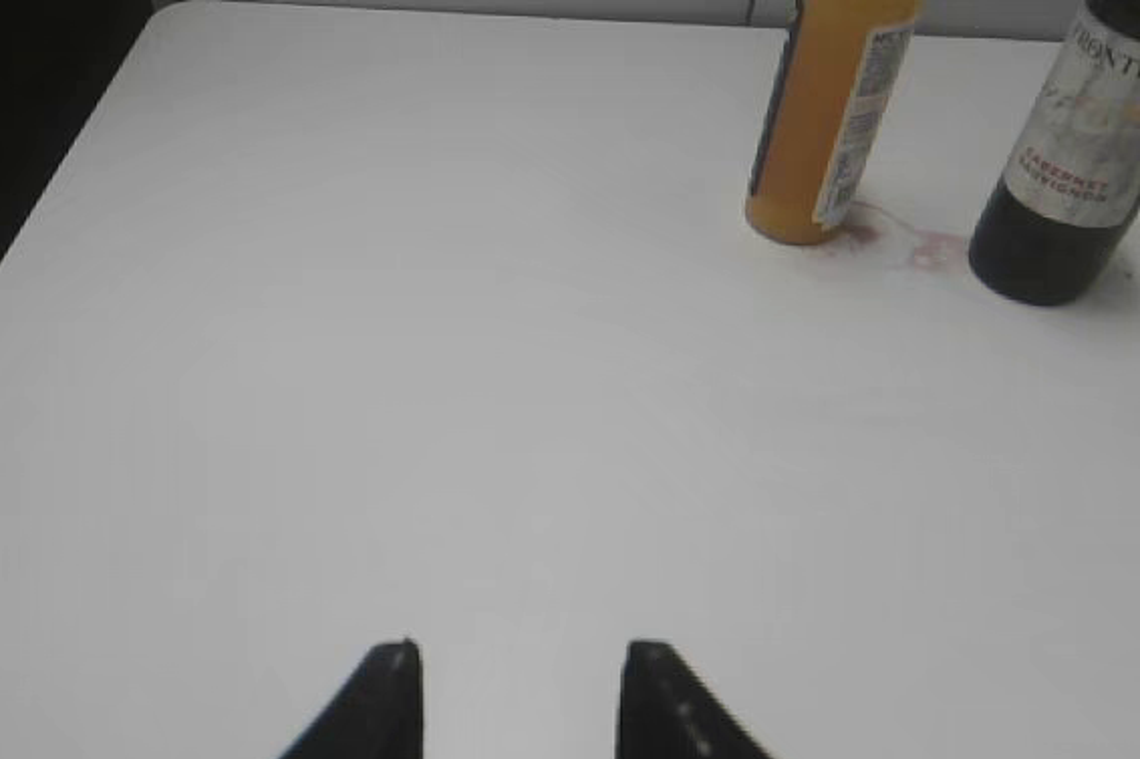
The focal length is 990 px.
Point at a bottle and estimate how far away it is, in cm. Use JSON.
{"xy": [846, 45], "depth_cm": 42.2}
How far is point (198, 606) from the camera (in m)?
0.38
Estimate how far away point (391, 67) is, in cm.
62.7
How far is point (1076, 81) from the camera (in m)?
0.40
